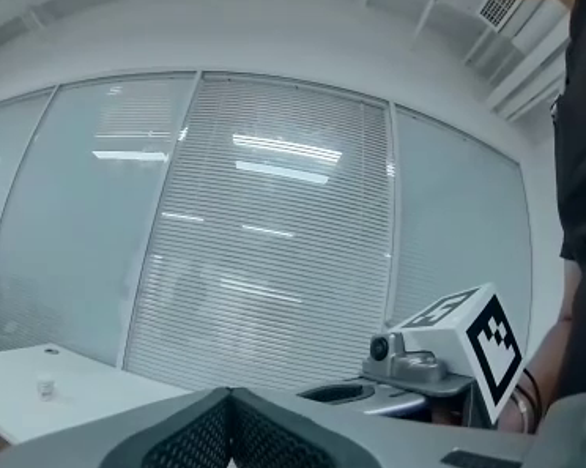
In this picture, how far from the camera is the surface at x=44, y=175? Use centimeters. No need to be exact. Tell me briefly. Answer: The surface at x=44, y=175 is at a depth of 88 centimeters.
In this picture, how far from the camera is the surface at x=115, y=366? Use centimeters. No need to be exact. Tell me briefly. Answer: The surface at x=115, y=366 is at a depth of 70 centimeters.
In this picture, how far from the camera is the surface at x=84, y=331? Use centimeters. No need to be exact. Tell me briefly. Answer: The surface at x=84, y=331 is at a depth of 72 centimeters.
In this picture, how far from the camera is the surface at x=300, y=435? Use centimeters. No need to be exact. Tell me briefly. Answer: The surface at x=300, y=435 is at a depth of 6 centimeters.
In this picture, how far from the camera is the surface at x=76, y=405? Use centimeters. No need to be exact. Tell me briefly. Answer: The surface at x=76, y=405 is at a depth of 36 centimeters.
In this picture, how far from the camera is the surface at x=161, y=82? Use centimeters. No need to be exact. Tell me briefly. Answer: The surface at x=161, y=82 is at a depth of 116 centimeters.
